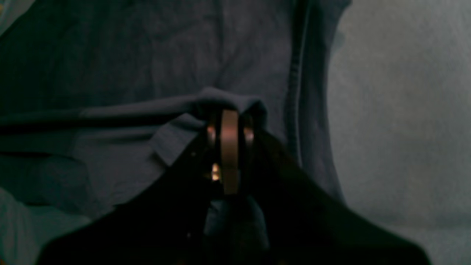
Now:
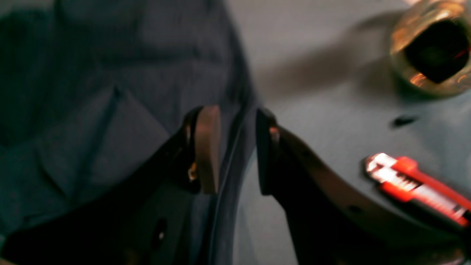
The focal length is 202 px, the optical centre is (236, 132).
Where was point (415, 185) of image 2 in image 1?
out of view
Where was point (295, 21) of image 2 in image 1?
out of view
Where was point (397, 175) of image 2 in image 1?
out of view
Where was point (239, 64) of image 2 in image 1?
out of view
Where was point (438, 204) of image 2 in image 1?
out of view
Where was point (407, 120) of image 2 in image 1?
out of view
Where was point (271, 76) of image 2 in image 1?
out of view
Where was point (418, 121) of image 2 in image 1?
out of view
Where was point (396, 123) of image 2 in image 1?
out of view
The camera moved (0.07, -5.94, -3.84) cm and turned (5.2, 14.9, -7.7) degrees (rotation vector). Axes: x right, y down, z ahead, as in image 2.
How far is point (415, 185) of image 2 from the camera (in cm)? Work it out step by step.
In image 1: out of view, so can't triangulate
Estimated depth ≈ 16.5 cm
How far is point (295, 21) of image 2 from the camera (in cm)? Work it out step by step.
In image 1: out of view, so can't triangulate
Estimated depth ≈ 21.9 cm
